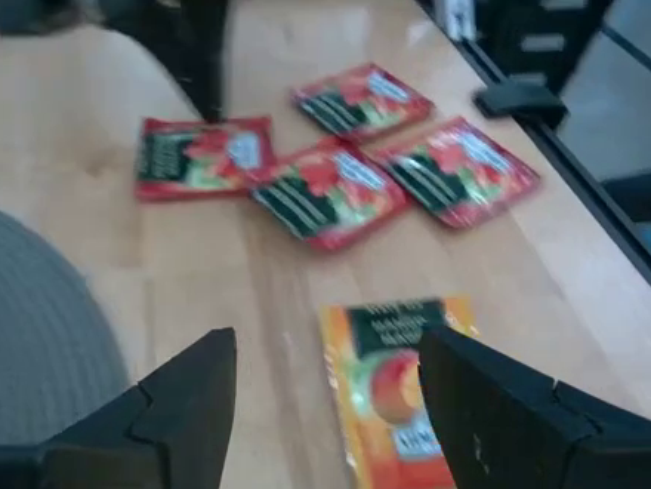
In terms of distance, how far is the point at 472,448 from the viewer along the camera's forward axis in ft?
0.276

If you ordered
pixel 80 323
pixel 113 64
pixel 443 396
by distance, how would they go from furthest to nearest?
1. pixel 113 64
2. pixel 80 323
3. pixel 443 396

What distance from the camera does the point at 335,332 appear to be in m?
0.197

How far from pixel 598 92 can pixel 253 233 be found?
1922 millimetres

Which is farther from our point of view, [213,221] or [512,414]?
[213,221]

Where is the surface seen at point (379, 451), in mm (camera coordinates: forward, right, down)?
(168, 18, 72)

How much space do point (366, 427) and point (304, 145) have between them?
164 mm

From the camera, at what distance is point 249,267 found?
8.56 inches

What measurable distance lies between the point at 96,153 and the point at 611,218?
0.279 m

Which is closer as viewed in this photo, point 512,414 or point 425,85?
point 512,414

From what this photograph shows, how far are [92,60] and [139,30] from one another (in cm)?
11.1

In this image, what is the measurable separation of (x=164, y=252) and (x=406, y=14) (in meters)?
0.300

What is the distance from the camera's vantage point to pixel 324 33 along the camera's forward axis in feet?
1.210

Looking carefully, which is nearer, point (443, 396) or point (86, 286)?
point (443, 396)

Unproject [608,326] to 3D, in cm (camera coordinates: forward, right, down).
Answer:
(21.8, 12.2, 3.6)

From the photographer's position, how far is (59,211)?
22.7 cm

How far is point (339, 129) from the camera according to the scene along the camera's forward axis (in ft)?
0.929

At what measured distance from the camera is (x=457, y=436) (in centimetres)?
8.9

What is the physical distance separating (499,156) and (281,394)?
18.5 cm

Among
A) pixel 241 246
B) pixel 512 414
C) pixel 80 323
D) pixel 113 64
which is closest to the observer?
pixel 512 414

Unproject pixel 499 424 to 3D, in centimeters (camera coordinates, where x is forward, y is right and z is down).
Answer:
(7.6, 2.7, 2.8)

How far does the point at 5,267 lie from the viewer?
20.0 centimetres

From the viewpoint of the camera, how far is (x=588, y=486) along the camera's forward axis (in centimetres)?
5.9
